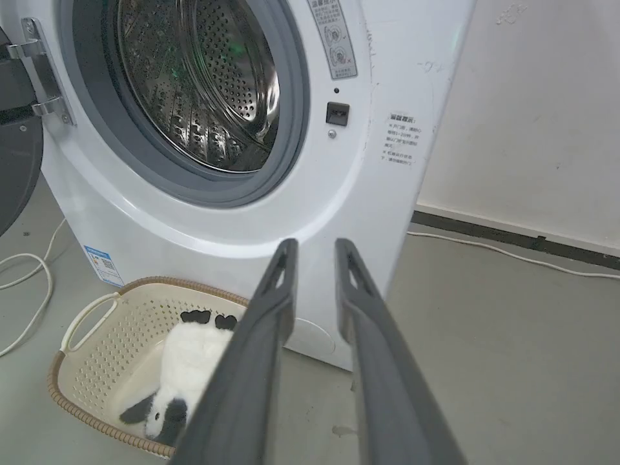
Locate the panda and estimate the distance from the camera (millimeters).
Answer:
(191, 356), 490 millimeters

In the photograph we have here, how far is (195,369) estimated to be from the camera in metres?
0.479

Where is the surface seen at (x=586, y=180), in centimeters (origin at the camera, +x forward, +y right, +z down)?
(74.2, 66.4, -12.5)

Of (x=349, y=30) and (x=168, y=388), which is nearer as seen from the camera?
(x=349, y=30)

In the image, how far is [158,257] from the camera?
1.860 ft

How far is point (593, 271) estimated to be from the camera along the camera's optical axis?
0.826 m

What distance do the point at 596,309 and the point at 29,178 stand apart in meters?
1.167

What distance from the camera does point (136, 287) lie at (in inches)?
22.00

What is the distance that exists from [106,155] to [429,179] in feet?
2.512

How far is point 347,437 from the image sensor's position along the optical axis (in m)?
0.521

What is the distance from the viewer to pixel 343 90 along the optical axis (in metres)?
0.307

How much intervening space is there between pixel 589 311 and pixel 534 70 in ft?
1.880

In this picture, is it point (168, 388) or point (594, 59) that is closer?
point (168, 388)

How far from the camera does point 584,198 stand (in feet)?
2.515

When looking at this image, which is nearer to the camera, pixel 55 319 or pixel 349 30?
pixel 349 30

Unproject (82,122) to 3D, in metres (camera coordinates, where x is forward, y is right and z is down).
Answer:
(0.459, -0.339, -0.164)

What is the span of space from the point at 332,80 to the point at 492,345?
642 mm

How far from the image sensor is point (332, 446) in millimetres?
516
